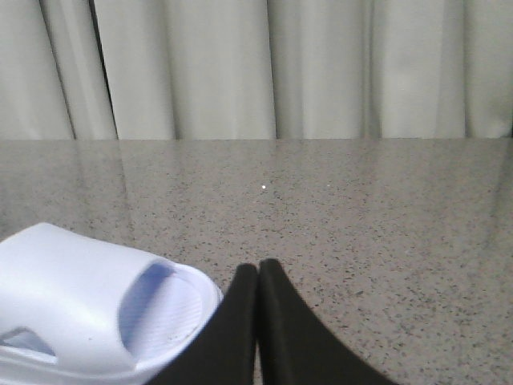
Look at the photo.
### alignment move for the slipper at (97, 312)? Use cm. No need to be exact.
8 to the left; 5 down

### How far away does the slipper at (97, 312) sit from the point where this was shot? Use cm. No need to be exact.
19

